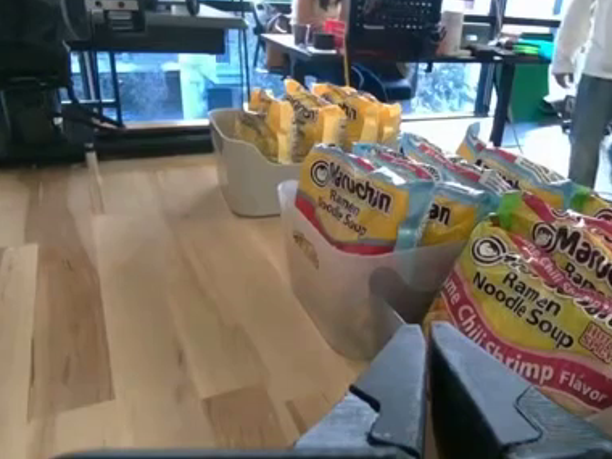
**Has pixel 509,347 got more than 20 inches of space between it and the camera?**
no

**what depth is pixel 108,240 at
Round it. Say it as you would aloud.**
twenty inches

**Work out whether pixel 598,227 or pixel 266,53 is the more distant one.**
pixel 266,53

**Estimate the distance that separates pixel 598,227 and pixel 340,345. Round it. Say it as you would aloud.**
seven inches

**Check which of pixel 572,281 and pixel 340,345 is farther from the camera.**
pixel 340,345

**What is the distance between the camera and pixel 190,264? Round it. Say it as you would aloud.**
eighteen inches

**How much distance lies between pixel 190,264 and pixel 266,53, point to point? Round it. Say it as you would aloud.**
one hundred fourteen inches

